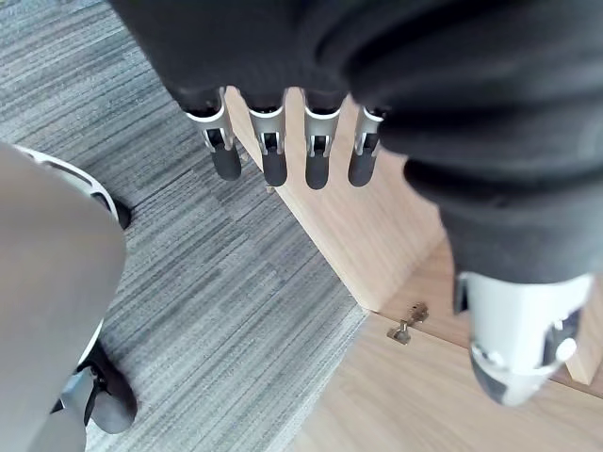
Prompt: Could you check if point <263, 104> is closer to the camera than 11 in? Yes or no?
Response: yes

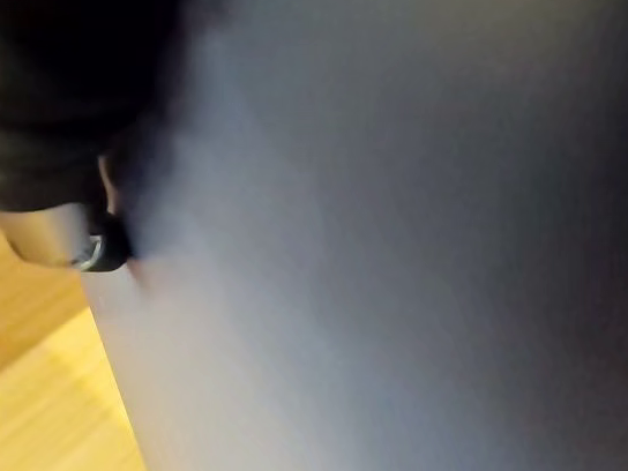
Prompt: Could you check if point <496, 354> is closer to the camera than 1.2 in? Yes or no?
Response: no

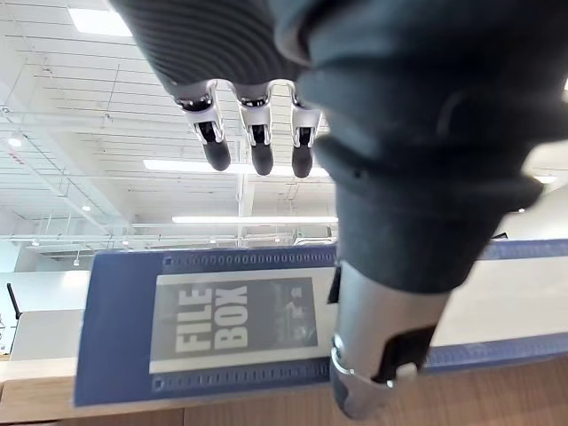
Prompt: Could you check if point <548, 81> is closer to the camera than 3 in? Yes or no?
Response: yes

